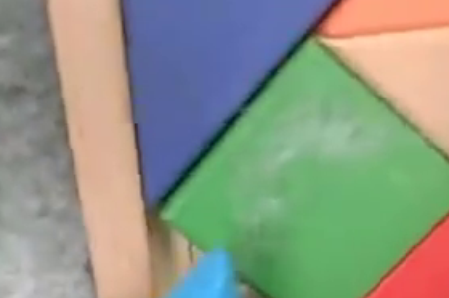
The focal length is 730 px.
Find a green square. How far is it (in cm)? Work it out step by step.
Position in the image: (319, 185)
Edges: (243, 275), (392, 111)
Span in pixels = sqrt((392 - 243)^2 + (275 - 111)^2) = 222 px
Real span ≈ 3.6 cm
Depth = focal length * real span / span in pixels = 730 * 3.6 / 222 = 11.8 cm
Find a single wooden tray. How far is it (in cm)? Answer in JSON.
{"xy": [82, 82], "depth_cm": 11.2}
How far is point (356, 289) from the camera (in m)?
0.125
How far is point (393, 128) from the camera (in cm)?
11.4
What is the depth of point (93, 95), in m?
0.113
